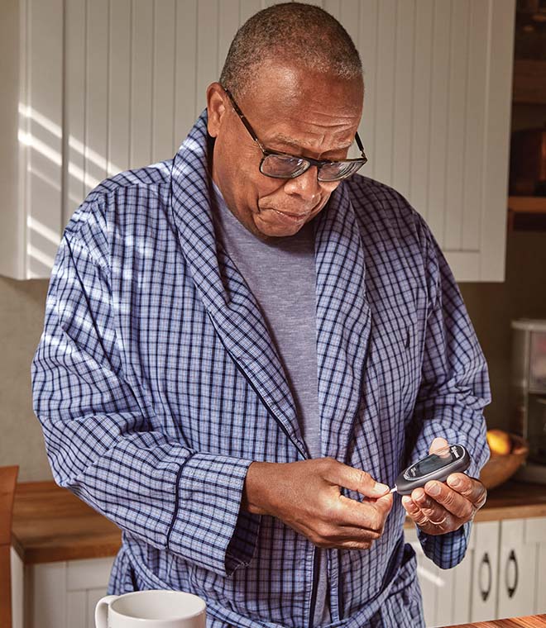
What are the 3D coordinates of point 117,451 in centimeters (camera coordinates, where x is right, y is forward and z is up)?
(-19, 108, -17)

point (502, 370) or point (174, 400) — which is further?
point (502, 370)

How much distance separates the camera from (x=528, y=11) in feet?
7.82

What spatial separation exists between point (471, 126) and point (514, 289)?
671 mm

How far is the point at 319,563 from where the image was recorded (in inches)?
46.5

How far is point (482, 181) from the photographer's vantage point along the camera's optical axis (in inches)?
82.5

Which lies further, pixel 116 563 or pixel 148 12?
pixel 148 12

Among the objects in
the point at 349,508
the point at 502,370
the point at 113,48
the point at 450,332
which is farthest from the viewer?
the point at 502,370

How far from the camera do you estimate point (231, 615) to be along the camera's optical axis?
3.81 ft

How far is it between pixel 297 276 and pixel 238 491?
0.35 metres

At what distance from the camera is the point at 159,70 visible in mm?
1812

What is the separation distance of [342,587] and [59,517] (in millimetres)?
896

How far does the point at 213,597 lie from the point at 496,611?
3.62 feet

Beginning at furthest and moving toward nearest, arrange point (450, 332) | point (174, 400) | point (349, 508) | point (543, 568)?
1. point (543, 568)
2. point (450, 332)
3. point (174, 400)
4. point (349, 508)

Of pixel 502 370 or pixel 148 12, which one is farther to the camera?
pixel 502 370

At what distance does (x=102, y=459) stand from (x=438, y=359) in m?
0.55

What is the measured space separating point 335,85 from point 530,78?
1549 mm

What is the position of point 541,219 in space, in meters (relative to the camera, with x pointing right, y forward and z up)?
(0.78, 2.55, 0.27)

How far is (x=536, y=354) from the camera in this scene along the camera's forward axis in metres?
2.29

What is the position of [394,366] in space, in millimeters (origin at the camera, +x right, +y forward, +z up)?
(173, 1262, -75)

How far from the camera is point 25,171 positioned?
1.75 metres

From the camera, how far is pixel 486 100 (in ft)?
6.78

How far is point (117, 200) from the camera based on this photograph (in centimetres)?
122
